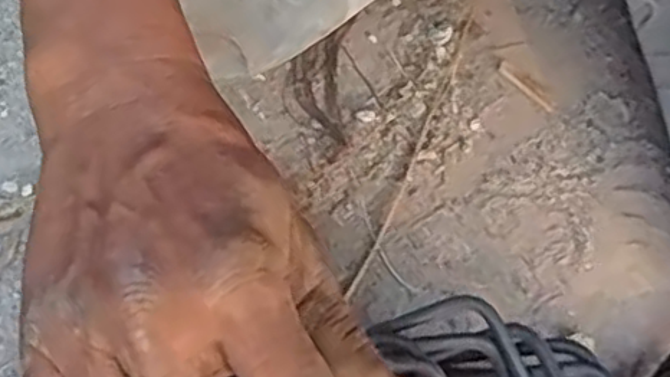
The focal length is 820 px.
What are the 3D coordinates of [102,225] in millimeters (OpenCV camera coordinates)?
(-58, 9, 200)

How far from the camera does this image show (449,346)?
1.076ft

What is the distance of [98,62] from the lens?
0.727ft

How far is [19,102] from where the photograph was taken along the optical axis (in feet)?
1.356

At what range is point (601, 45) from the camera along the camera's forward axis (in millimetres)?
484

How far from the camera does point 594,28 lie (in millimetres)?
485

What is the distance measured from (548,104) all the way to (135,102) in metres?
0.310

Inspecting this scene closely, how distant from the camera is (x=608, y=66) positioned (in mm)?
482

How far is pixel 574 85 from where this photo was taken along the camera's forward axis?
47.8 cm

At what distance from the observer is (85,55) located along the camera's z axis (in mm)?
222

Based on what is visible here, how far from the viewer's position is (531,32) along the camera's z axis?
48.2cm

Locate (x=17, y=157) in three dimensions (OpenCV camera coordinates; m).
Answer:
(-0.163, -0.015, 0.402)

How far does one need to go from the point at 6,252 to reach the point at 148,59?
20.9 centimetres

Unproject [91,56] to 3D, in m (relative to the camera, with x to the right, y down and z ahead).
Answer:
(-0.069, -0.037, 0.222)

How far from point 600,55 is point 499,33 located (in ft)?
0.182
